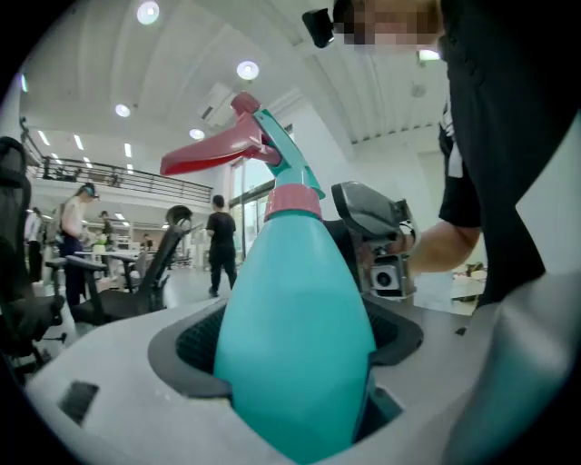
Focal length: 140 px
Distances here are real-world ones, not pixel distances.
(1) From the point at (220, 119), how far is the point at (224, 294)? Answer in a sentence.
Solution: The point at (224, 294) lies at a distance from the point at (220, 119) of about 514.2 cm.
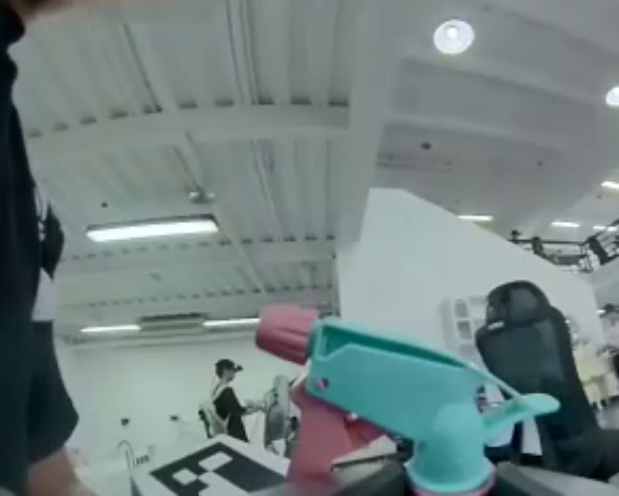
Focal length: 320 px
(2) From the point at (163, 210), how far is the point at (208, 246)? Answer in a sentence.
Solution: The point at (208, 246) lies at a distance from the point at (163, 210) of about 87.7 cm.
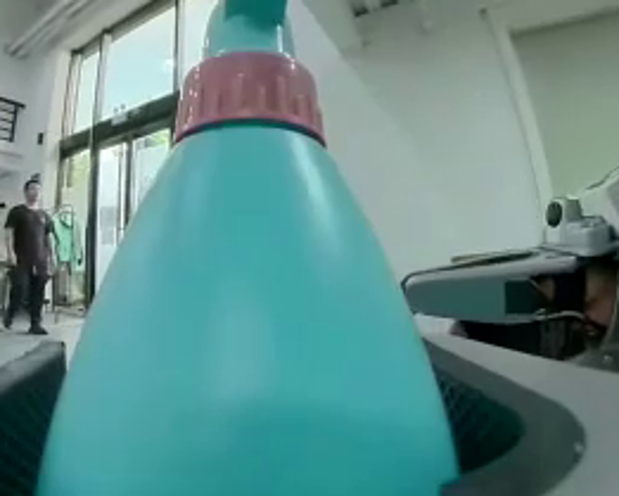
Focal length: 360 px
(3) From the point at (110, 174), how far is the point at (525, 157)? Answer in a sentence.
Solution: The point at (525, 157) lies at a distance from the point at (110, 174) of about 439.5 cm.
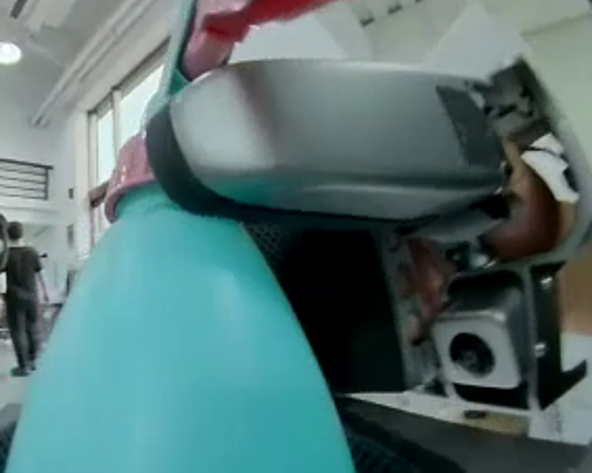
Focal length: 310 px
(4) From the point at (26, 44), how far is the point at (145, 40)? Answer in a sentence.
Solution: The point at (145, 40) lies at a distance from the point at (26, 44) of about 221.8 cm.
